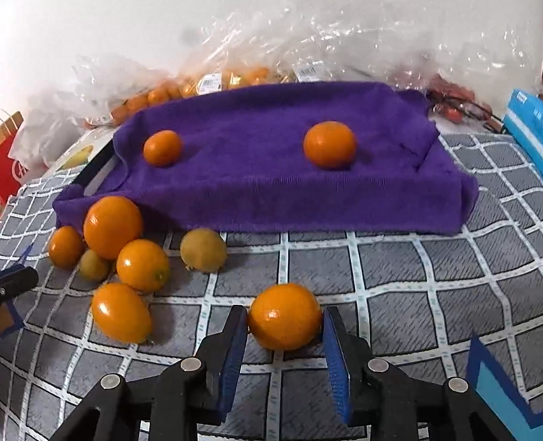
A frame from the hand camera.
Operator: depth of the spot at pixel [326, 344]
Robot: About 9.8 cm
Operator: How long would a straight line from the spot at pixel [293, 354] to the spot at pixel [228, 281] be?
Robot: About 6.0 cm
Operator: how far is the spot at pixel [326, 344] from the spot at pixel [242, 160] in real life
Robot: About 18.3 cm
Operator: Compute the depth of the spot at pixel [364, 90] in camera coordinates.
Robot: About 28.4 cm
